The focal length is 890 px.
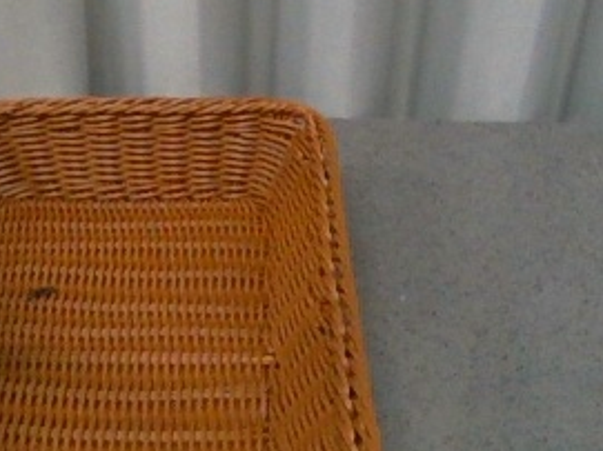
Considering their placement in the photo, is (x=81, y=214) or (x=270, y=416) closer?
(x=270, y=416)

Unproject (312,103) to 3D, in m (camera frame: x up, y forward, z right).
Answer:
(0.097, 0.702, 0.008)

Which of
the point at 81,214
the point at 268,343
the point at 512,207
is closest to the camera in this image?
the point at 268,343

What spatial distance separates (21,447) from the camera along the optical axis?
408 mm

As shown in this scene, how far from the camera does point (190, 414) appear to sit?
43.2 centimetres

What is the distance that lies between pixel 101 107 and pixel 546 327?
11.66 inches

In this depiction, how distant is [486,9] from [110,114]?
0.29 meters

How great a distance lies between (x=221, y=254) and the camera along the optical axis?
0.53 meters

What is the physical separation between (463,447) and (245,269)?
153 millimetres

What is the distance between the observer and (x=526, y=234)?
1.927 ft

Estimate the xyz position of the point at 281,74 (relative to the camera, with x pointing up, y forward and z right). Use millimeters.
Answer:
(120, 694, -16)

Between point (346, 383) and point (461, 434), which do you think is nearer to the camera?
point (346, 383)

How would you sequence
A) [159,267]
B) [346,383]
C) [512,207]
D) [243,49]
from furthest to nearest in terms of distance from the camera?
[243,49], [512,207], [159,267], [346,383]

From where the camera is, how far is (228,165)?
1.886 ft

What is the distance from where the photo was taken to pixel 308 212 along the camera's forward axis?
50.0 cm

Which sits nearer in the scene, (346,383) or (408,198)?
(346,383)

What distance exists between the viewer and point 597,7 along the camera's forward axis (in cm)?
68.2

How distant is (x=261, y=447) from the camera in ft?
1.38

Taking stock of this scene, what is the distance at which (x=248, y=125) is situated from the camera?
22.33 inches

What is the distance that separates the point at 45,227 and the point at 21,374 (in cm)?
12.2

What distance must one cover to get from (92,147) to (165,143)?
48mm

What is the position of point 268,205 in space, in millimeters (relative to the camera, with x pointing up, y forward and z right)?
(13, 568, -22)

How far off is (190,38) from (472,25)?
8.44 inches
